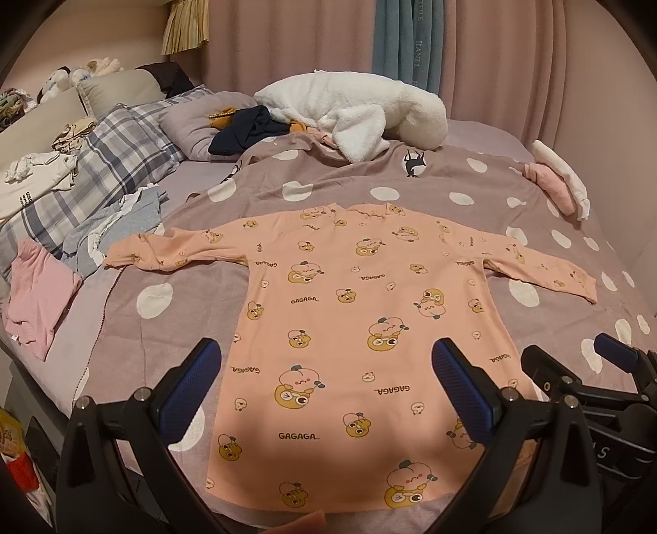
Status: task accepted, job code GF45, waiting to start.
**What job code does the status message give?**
The job code is GF45.

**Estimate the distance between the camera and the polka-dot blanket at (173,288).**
0.304 m

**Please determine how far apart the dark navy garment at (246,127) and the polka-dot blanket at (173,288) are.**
0.528 m

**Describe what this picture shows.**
A peach-coloured long-sleeved top with a yellow cartoon print is spread out on a bed with other clothes piled around it, while black gripper jaws with dark blue pads reach in from the bottom of the picture.

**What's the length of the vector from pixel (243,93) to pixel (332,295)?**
1.390 m

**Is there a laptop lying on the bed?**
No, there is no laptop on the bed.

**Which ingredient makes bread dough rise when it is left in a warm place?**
Yeast

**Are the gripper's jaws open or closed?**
The gripper's jaws are open.

